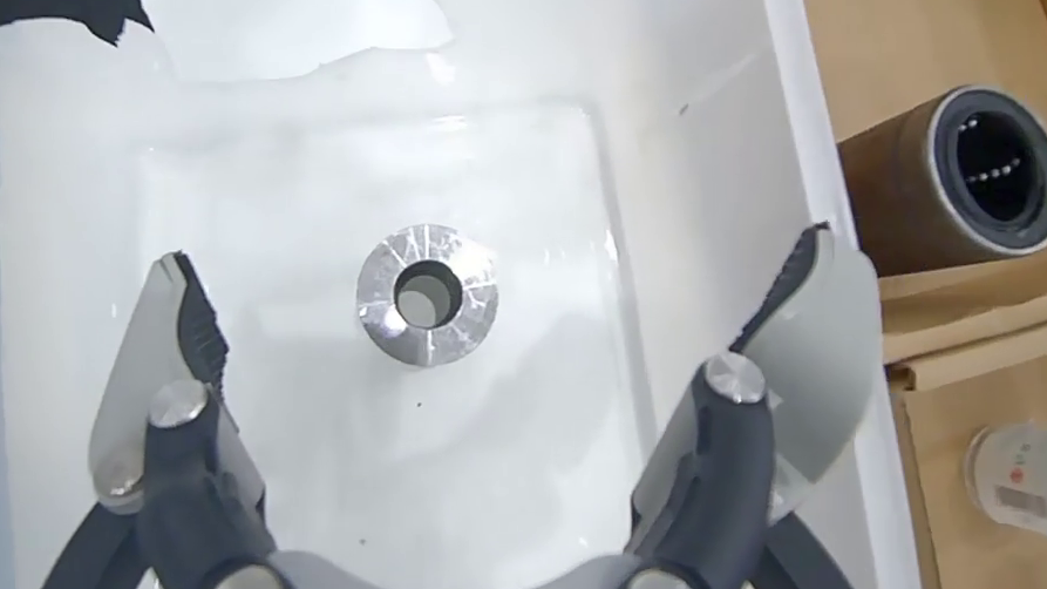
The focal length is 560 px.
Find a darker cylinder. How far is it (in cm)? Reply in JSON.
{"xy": [981, 153], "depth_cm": 16.1}
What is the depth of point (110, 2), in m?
0.127
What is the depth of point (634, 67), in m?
0.186
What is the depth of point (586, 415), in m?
0.199
